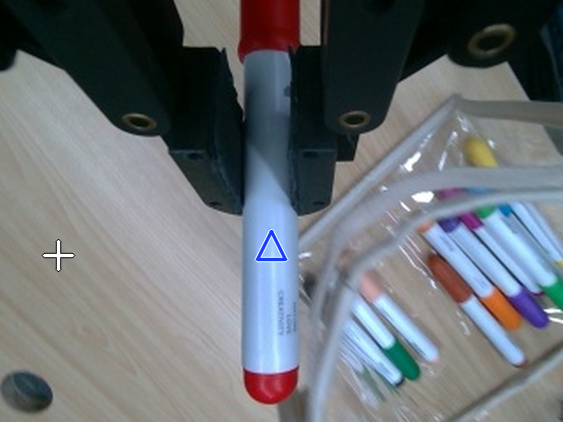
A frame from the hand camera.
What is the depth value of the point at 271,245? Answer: 104 mm
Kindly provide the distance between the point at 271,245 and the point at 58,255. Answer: 303 mm
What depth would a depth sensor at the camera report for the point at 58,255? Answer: 339 mm
